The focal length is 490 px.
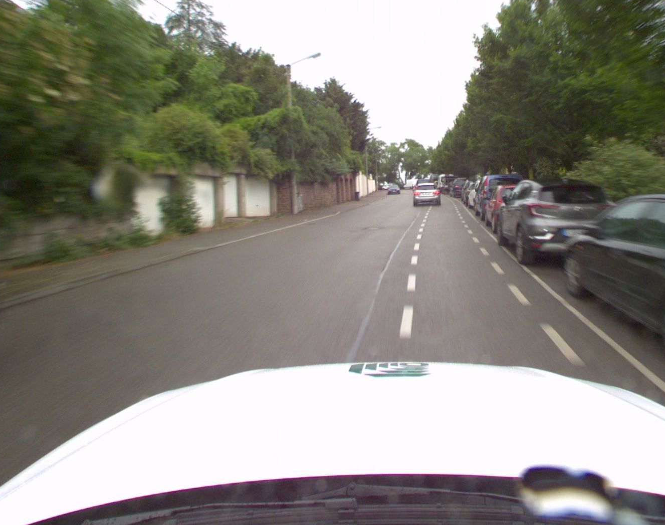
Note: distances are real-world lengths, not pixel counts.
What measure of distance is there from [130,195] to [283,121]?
1388cm

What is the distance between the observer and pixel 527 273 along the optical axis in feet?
25.8

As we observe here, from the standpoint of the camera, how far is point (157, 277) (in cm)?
885

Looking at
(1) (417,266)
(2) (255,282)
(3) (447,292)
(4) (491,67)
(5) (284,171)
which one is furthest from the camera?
(5) (284,171)

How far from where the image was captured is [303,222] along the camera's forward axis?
831 inches

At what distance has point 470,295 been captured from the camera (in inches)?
259

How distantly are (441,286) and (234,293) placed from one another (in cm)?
296

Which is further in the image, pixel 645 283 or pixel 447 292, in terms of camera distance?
pixel 447 292

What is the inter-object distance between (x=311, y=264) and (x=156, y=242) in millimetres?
6787

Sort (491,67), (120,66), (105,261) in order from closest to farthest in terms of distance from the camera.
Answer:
1. (120,66)
2. (105,261)
3. (491,67)

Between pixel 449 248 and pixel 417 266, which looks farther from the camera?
pixel 449 248

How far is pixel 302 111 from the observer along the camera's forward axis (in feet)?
96.9

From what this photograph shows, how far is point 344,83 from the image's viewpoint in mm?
60398

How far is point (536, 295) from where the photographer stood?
6.46 m

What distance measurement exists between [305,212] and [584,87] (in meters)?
19.0

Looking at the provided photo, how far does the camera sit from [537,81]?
13079 mm

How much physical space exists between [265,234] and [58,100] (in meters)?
8.12

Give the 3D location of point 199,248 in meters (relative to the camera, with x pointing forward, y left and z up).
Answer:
(12.11, 3.10, 0.39)

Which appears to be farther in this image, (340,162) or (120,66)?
(340,162)

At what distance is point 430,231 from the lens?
47.2 ft

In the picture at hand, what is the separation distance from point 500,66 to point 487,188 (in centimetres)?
534

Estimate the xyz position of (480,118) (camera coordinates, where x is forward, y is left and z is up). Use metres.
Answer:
(21.72, -7.03, 6.67)

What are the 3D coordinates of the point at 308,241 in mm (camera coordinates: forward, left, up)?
(13090, 578, 578)
